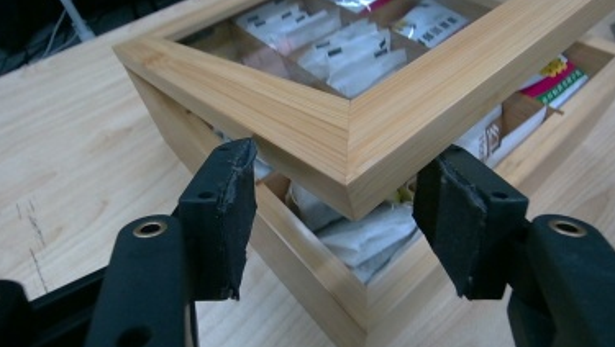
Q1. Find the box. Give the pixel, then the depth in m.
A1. (325,280), 0.134 m

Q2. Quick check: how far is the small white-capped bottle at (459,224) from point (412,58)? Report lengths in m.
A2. Small white-capped bottle not visible.

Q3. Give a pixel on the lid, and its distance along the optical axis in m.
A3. (350,135), 0.095 m

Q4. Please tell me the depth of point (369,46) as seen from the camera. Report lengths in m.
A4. 0.230 m.

